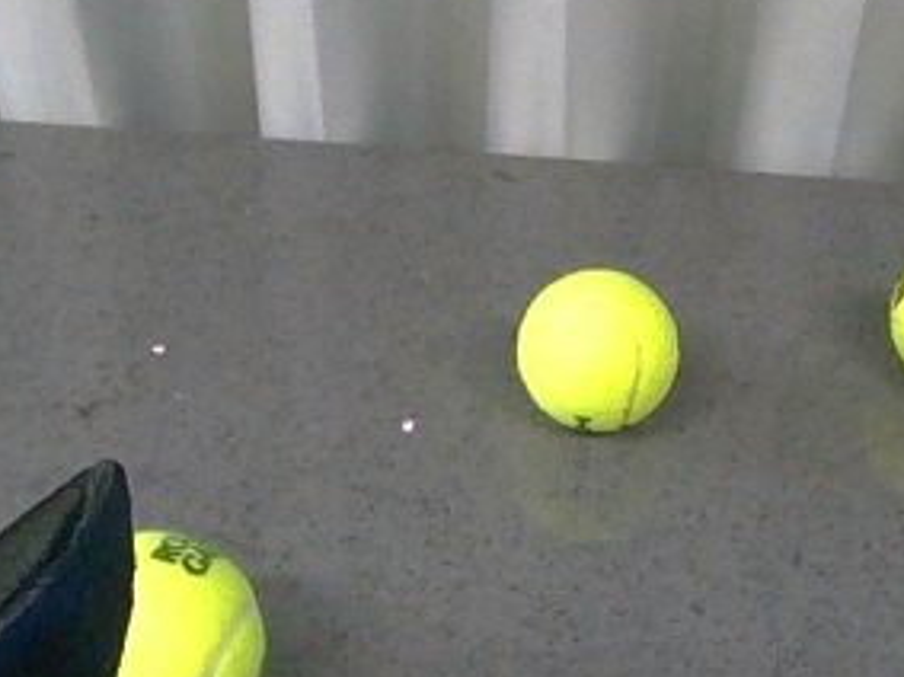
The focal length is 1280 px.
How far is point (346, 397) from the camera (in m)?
0.55
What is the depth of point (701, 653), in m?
0.44
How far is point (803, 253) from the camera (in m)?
0.68
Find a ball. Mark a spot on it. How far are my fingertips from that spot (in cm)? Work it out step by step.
Where the fingertips would meet: at (637, 519), depth ≈ 10.2 cm
Ball: at (595, 346), depth ≈ 50.5 cm
Forward = object depth - fingertip depth = 50.5 - 10.2 = 40.3 cm
Right of the fingertips ≈ 1.9 cm
Down from the fingertips ≈ 1.6 cm
Straight-line distance = √(forward² + right² + down²) = √(40.3² + 1.9² + 1.6²) = 40.4 cm
